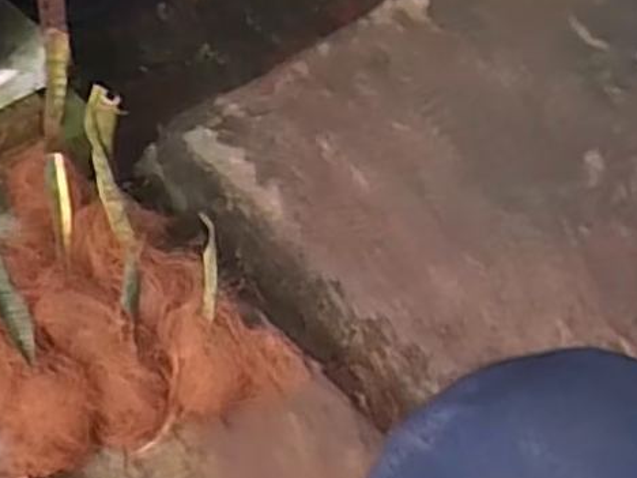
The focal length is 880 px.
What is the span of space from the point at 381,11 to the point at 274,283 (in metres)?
0.516

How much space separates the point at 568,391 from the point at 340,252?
2.315 ft

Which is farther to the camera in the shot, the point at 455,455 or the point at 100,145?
the point at 100,145

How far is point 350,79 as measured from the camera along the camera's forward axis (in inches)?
48.89

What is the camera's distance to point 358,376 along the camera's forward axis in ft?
3.387

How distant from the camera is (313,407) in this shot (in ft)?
2.951

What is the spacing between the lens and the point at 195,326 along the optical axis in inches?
32.94

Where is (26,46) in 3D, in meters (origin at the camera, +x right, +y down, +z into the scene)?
(-0.324, -0.214, 0.938)

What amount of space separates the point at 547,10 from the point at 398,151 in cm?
39.0

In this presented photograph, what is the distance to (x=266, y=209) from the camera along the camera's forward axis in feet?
3.444

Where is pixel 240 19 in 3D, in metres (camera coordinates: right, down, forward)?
(-0.125, -0.348, 1.380)

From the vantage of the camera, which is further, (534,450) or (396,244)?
(396,244)

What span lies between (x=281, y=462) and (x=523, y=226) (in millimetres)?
434

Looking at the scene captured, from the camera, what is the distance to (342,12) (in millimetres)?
1531

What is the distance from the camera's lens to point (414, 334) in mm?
983

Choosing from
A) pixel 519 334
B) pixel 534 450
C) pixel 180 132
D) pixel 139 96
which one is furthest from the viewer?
pixel 139 96

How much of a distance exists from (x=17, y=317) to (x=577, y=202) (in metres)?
0.744

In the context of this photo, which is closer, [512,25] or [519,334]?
[519,334]

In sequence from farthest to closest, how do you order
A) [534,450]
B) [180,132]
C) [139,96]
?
[139,96] → [180,132] → [534,450]

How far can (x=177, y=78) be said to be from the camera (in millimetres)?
1331

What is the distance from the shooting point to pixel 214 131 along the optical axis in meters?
1.118

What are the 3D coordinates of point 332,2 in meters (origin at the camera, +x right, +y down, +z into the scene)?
(0.022, -0.409, 1.522)

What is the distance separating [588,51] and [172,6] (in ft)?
2.014
